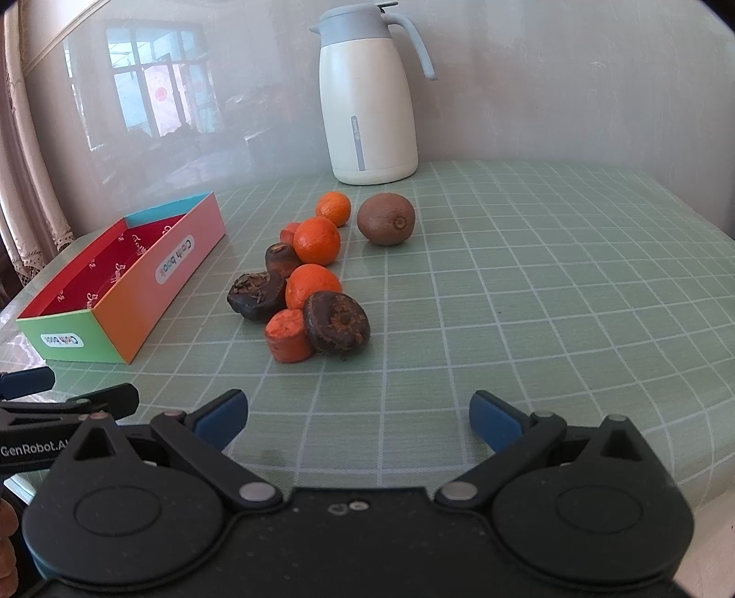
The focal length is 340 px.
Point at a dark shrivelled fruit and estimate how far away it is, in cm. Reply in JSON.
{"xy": [256, 296], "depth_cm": 22.9}
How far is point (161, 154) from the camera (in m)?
0.539
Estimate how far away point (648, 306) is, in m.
0.186
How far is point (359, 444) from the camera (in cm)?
15.1
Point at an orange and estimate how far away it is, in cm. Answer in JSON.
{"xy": [310, 279], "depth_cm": 21.6}
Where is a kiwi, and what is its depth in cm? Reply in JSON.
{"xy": [386, 216], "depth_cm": 27.4}
